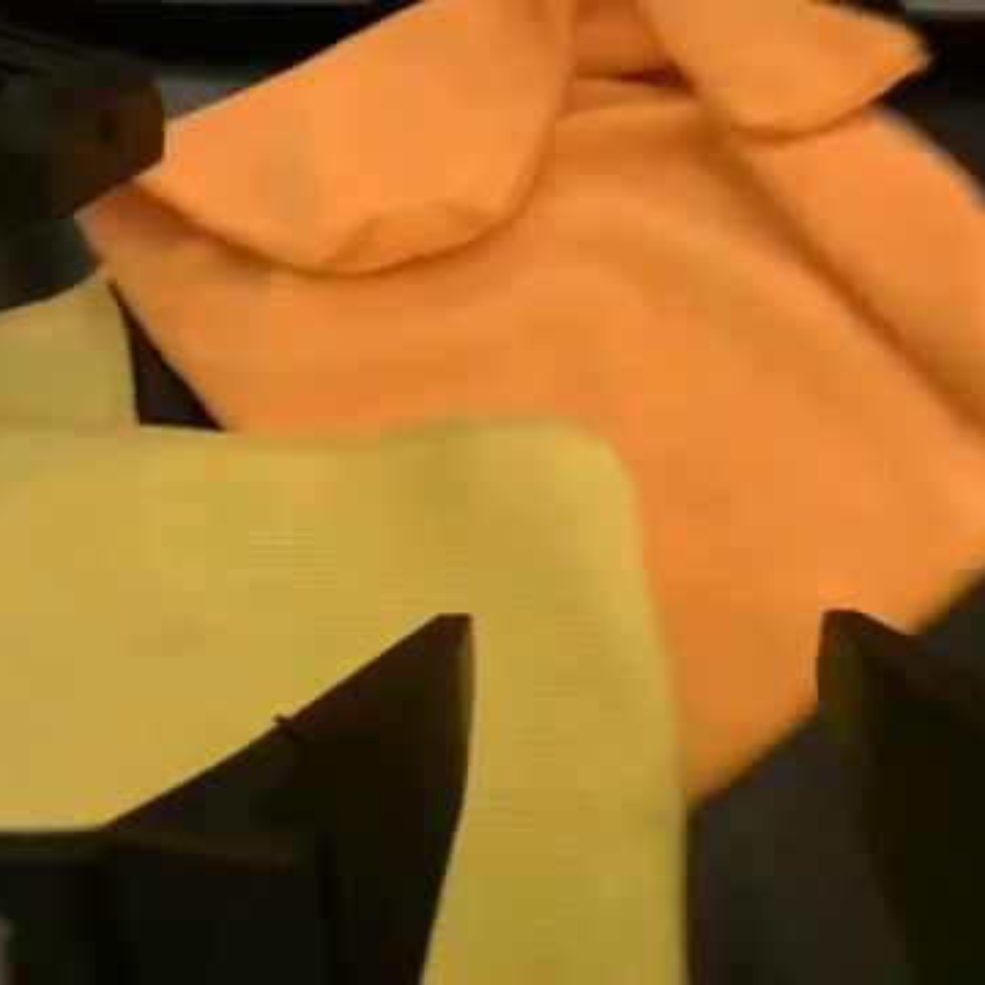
**Question:** In standard image coordinates, is the x value of the cloth located at (23, 597) less than half the image width?
**Answer:** yes

**Question:** Mirror this picture across its horizontal midline: is the cloth located at (23, 597) now right or left of centre?
**Answer:** left

